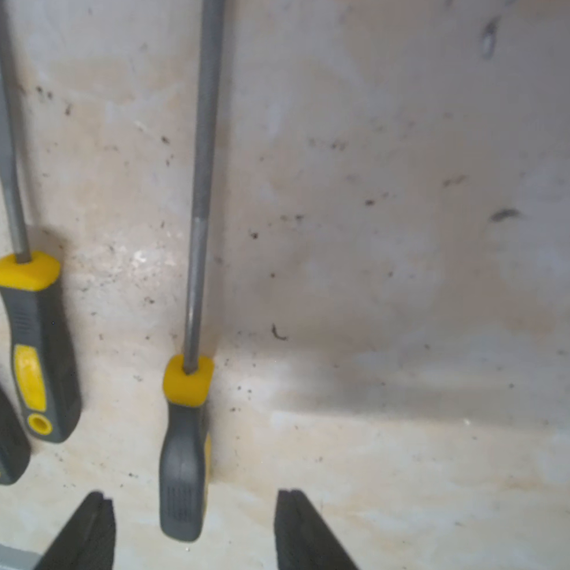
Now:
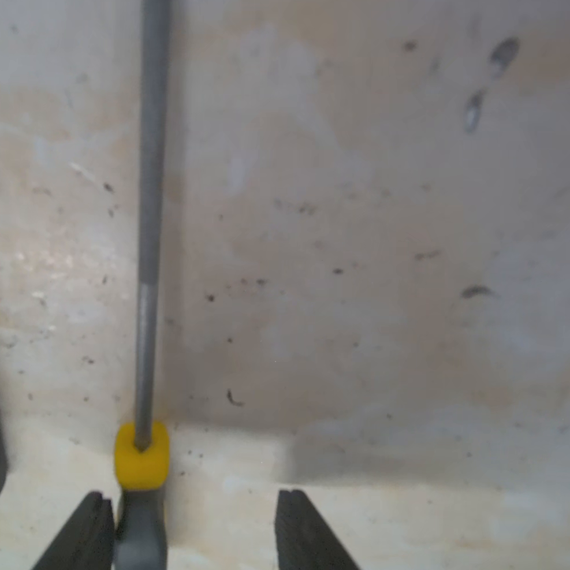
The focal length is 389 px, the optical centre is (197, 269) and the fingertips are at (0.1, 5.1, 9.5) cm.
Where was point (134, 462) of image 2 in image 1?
[180, 381]
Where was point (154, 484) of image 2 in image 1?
[196, 402]
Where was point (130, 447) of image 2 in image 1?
[178, 370]
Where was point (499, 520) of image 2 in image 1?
[550, 458]
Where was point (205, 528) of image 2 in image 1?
[254, 465]
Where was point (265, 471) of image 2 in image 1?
[310, 406]
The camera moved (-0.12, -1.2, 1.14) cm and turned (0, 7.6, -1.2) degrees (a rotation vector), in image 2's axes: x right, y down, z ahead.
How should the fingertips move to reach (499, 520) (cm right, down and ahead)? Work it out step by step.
Match in image 1: (550, 458)
Lens distortion: small
Corrected for the turn = (550, 458) rotated by (0, -7.6, 1.2) degrees = (462, 445)
Shift in y = 445 - 520 = -75 px
Pixels from centre = 445 - 269 = 176 px
Depth = (focal length * move down - pixels from centre * move ahead) / shift = (389 * (-1.2) - 176 * 1.14) / (-75) = (-466.8 - 200.64) / (-75) = -667.44 / (-75) = 8.9 cm
Right of the camera ≈ 7.0 cm
Down from the camera ≈ 5.3 cm
From the fingertips = (right, down, depth) - fingertips = (7.0, 5.3, 8.9) - (0.1, 5.1, 9.5) = (6.9, 0.2, -0.6) cm
Is that point where the fingertips would close? no
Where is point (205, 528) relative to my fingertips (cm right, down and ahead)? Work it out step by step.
Match in image 1: (254, 465)
Lens distortion: small
Corrected for the turn = (254, 465) rotated by (0, -7.6, 1.2) degrees = (198, 464)
Shift in y = 464 - 528 = -64 px
Pixels from centre = 464 - 269 = 195 px
Depth = (focal length * move down - pixels from centre * move ahead) / shift = (389 * (-1.2) - 195 * 1.14) / (-64) = (-466.8 - 222.3) / (-64) = -689.1 / (-64) = 10.8 cm
Right of the camera ≈ 0.2 cm
Down from the camera ≈ 6.7 cm
From the fingertips = (right, down, depth) - fingertips = (0.2, 6.7, 10.8) - (0.1, 5.1, 9.5) = (0.1, 1.6, 1.3) cm
Is that point where the fingertips would close? no
